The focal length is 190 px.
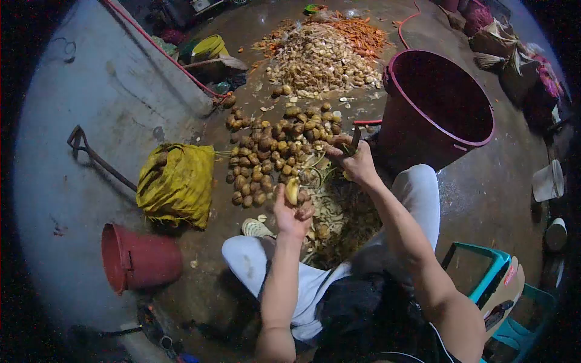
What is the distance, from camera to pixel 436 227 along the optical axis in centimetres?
37.6

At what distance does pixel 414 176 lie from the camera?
39.8 cm

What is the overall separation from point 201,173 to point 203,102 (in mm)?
669

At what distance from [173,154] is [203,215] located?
1.292ft

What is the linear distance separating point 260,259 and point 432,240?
0.459m

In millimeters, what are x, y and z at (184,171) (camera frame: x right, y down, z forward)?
(-585, -46, 823)

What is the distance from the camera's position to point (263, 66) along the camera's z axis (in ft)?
4.449

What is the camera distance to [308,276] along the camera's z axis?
0.521 m

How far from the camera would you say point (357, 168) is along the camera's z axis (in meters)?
0.368

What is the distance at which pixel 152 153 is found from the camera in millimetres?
888

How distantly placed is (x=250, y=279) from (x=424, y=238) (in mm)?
437

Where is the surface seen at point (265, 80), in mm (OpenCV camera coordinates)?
(-257, -784, 1296)

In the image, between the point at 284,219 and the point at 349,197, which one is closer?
the point at 284,219

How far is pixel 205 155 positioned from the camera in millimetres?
1008

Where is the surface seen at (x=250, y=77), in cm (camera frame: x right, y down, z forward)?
(-40.1, -86.1, 134.5)

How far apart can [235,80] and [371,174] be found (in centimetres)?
145.7

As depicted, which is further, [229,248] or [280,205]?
[229,248]

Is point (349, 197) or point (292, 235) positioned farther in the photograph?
point (349, 197)

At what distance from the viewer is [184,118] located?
44.94 inches

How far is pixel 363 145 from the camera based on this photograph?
0.363 m

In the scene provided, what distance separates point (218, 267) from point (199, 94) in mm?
1238
